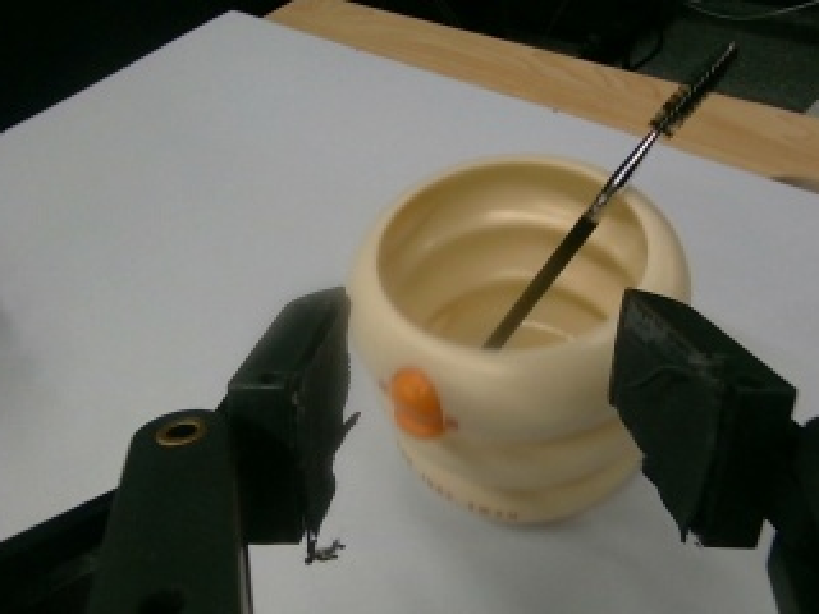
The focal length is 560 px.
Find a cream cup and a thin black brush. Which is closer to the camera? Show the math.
Cream cup: at (518, 372), depth ~ 13.9 cm
Thin black brush: at (600, 193), depth ~ 17.6 cm
Depths: 13.9 < 17.6
Closer to the camera: cream cup
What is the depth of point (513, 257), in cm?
21.8
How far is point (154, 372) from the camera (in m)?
0.28
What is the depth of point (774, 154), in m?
0.34
